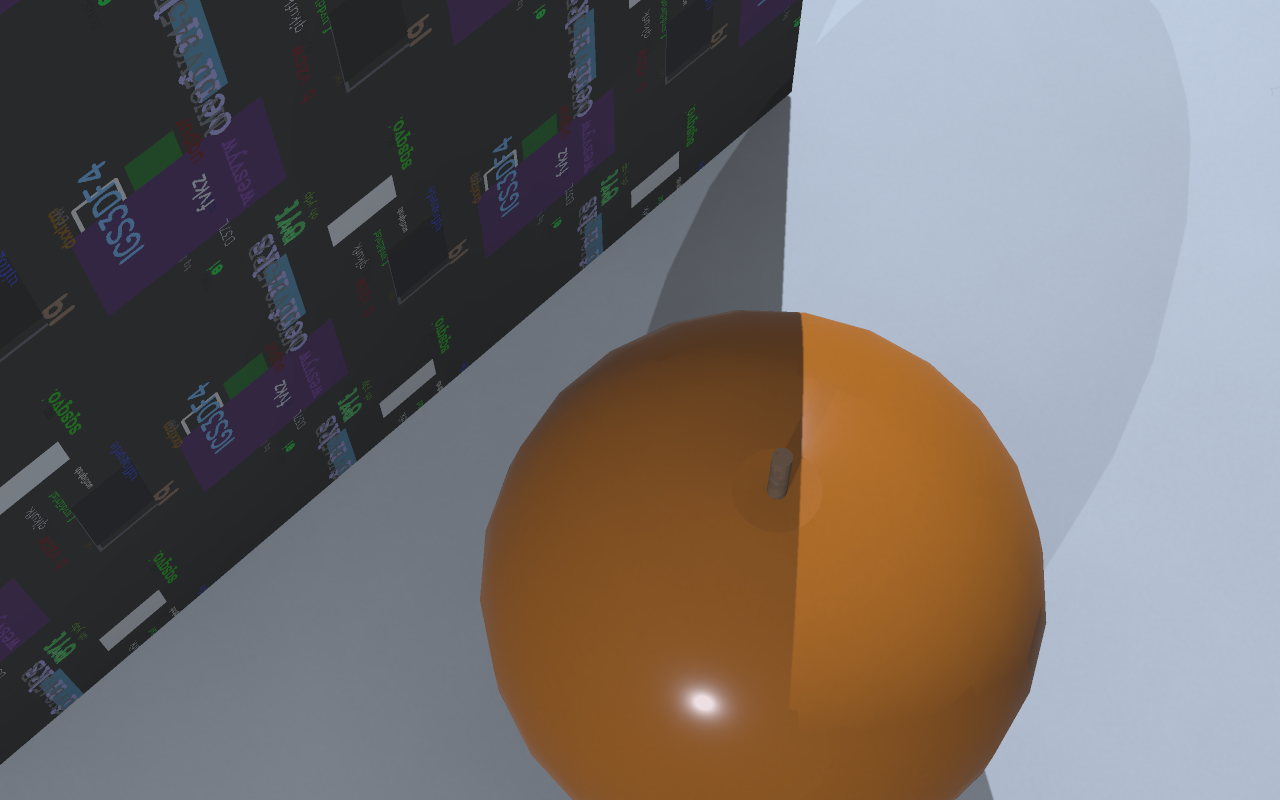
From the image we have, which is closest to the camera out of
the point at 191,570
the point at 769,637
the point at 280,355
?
the point at 769,637

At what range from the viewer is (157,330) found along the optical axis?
0.800ft

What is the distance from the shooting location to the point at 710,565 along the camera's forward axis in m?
0.236

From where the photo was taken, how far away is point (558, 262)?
32.2 cm

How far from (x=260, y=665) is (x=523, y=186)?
0.086 metres

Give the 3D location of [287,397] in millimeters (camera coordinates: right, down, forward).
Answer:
(-51, 0, 283)

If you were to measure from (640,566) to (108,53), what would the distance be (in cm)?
8.7

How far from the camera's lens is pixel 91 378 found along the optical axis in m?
0.240

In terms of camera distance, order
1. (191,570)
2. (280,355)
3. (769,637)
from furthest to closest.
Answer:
(191,570) → (280,355) → (769,637)

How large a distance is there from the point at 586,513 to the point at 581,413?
17mm

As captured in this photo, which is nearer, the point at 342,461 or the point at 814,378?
the point at 814,378

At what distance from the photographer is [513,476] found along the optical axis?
0.261m

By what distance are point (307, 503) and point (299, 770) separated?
0.143ft

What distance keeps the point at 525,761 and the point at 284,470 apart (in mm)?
58

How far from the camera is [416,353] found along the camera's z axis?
30.6 centimetres

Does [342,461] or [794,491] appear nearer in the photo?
[794,491]

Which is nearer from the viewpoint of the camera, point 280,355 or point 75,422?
point 75,422

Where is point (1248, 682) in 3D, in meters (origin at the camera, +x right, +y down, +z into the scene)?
(0.095, 0.044, 0.302)

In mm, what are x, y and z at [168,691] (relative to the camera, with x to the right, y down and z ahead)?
(-73, 45, 302)

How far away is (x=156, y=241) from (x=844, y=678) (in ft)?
0.320

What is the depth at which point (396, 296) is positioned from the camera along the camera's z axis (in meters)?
0.287

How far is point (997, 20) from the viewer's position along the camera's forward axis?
0.355m

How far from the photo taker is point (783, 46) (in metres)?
0.330
